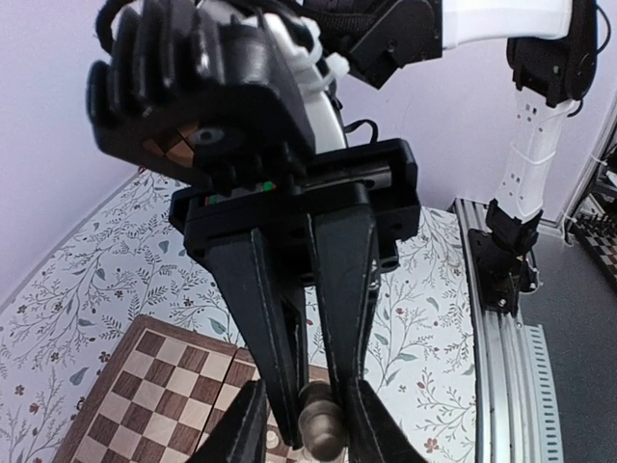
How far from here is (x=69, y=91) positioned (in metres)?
0.46

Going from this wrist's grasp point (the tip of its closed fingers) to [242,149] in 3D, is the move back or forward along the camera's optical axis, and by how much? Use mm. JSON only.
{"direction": "back", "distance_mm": 24}

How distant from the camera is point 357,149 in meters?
0.12

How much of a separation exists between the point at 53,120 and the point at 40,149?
5.8 cm

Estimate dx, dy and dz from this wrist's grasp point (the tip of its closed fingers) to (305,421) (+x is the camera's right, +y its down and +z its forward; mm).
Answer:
(-1, 6, -6)

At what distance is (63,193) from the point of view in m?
0.51

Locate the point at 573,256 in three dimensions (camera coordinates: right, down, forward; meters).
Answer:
(0.597, 0.064, 0.568)

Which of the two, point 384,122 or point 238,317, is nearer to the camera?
point 238,317

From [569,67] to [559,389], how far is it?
1.378ft

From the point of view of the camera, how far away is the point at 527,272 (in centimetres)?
51.3

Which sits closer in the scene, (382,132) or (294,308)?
(294,308)

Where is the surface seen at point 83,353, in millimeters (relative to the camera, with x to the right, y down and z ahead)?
(-296, 167, 345)

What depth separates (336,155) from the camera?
0.12m

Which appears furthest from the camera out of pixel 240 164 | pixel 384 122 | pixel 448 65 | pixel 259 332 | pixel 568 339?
pixel 384 122

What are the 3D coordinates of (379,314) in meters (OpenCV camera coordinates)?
(0.102, 0.123, 0.443)

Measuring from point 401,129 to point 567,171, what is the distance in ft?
1.34

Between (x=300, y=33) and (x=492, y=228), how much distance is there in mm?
486

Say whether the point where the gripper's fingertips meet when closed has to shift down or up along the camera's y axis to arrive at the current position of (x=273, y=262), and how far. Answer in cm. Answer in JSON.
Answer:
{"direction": "up", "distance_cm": 3.9}

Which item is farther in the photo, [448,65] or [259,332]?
[448,65]

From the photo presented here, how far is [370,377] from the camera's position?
1.207 feet

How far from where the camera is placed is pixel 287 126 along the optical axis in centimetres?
6.2

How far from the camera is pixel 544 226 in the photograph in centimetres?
63.8

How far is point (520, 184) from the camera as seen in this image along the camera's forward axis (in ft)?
1.21

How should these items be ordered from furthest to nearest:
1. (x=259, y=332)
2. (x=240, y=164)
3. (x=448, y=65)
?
1. (x=448, y=65)
2. (x=259, y=332)
3. (x=240, y=164)

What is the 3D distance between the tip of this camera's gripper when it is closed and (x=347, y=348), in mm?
19

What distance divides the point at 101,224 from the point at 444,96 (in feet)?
2.33

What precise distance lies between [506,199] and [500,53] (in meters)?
0.32
